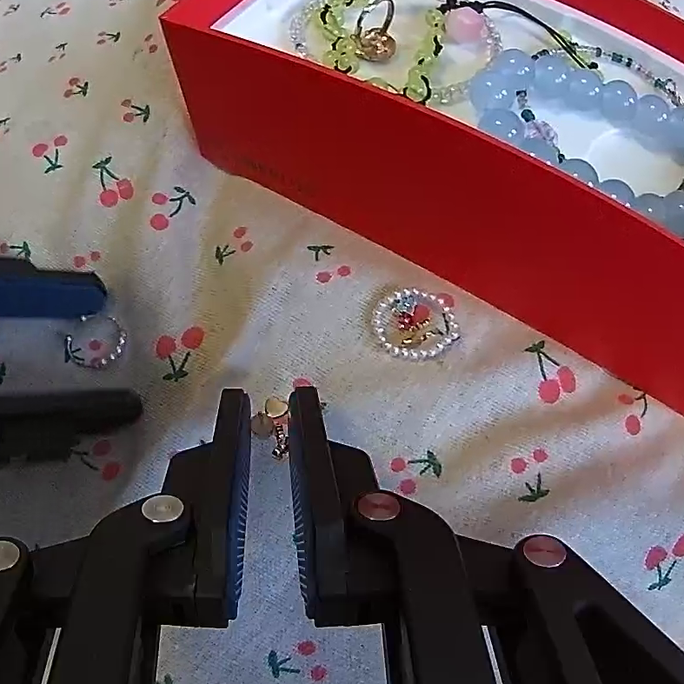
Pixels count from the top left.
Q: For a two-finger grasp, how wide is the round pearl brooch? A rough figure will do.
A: around 22 mm
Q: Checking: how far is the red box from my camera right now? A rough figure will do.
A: around 112 mm
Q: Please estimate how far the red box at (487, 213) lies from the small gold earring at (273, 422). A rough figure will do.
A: around 73 mm
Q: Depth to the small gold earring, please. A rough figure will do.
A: around 132 mm
